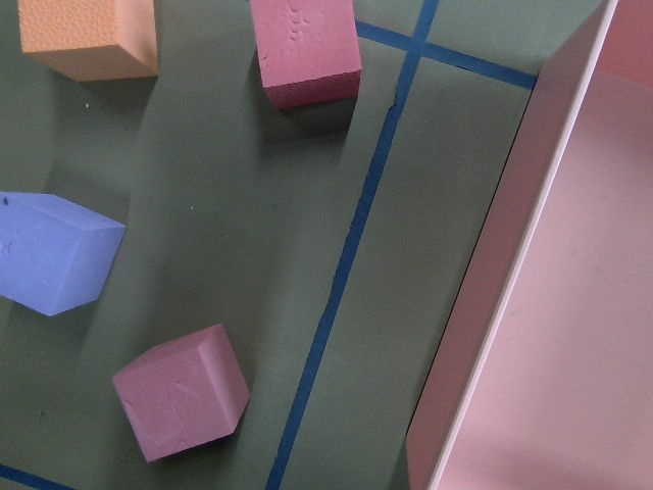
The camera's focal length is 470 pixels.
* **the spot at pixel [539, 124] camera depth:** 28.0 cm
* **depth to the spot at pixel [509, 338]:** 33.8 cm
* **estimated depth of the spot at pixel [589, 156]:** 32.9 cm
* **point-to-point distance the spot at pixel [632, 14]–the spot at pixel [589, 156]:** 9.4 cm
* **deeper object, the spot at pixel [22, 33] vs the spot at pixel [80, 424]:** The spot at pixel [80, 424]
* **farther one between the spot at pixel [576, 341] and the spot at pixel [632, 14]:** The spot at pixel [576, 341]
* **distance between the spot at pixel [539, 124] and the spot at pixel [80, 424]:** 38.2 cm
